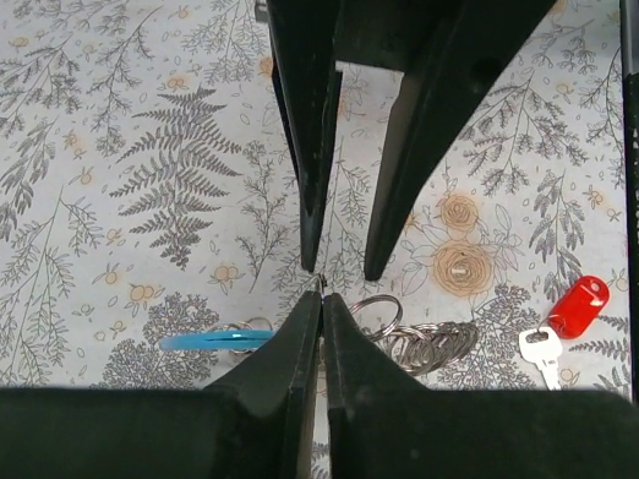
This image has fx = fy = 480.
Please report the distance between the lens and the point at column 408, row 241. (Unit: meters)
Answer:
0.328 m
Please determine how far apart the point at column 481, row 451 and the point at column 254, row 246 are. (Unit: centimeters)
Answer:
31.1 cm
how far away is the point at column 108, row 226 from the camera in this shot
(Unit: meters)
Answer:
0.354 m
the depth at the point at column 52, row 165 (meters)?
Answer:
0.379 m
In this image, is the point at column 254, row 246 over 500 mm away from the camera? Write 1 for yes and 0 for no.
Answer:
0
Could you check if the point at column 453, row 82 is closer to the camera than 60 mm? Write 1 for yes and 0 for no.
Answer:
0
